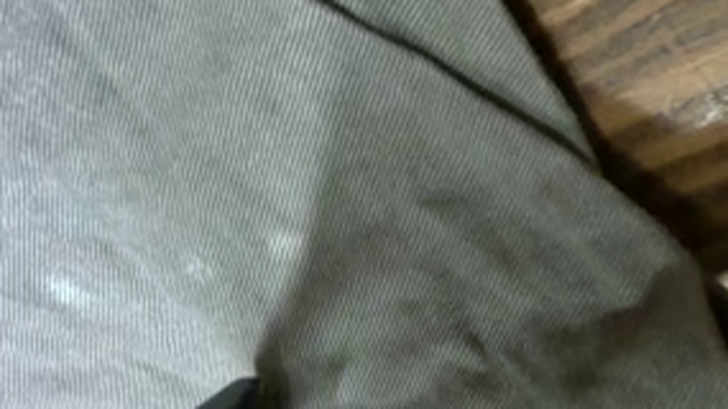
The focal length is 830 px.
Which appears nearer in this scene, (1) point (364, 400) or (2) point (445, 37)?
(2) point (445, 37)

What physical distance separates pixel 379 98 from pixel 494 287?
0.025m

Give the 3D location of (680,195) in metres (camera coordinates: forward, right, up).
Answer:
(0.080, 0.032, 0.001)

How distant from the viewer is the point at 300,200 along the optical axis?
99 mm

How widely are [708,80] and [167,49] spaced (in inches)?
2.29

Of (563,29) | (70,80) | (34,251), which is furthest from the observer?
(34,251)

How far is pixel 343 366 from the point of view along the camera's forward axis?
111 mm

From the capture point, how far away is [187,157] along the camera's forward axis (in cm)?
10.3

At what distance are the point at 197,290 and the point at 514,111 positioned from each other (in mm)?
53

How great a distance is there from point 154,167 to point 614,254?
56 mm

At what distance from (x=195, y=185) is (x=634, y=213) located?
0.053 m

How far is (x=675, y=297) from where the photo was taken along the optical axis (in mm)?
86

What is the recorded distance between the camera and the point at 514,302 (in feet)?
0.311

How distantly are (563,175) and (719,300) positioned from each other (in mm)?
23

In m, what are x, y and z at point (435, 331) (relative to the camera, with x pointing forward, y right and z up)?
(0.102, 0.009, -0.015)

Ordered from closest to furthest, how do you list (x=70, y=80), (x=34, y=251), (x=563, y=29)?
(x=563, y=29) → (x=70, y=80) → (x=34, y=251)

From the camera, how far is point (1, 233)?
0.414ft

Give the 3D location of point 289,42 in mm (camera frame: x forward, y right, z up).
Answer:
(88, -7, 17)

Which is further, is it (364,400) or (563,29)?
(364,400)

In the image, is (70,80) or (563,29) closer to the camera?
(563,29)

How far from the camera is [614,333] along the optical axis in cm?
9.2

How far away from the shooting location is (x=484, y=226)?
91mm

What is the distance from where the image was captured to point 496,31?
77mm
